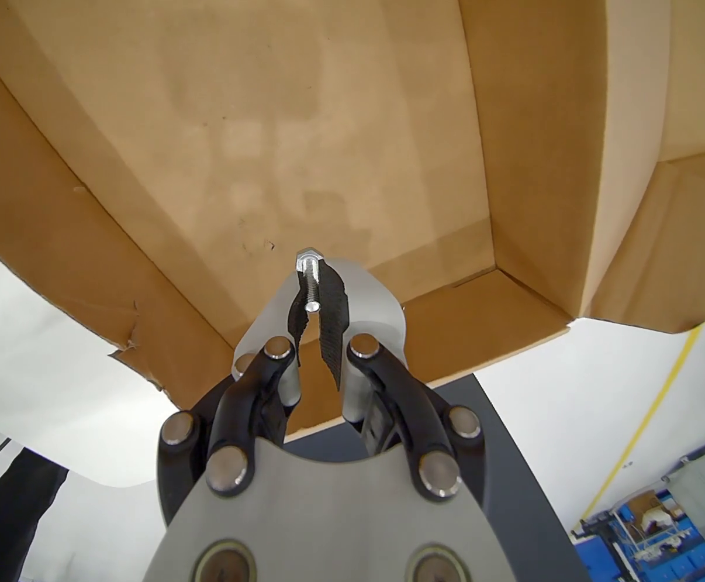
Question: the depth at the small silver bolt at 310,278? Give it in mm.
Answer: 127

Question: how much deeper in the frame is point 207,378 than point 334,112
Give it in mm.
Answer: 36

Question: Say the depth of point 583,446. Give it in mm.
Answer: 2418

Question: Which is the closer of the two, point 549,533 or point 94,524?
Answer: point 549,533

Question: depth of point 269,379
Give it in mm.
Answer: 80

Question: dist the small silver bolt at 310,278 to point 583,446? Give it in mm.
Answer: 3318

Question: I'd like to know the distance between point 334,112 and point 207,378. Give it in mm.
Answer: 166

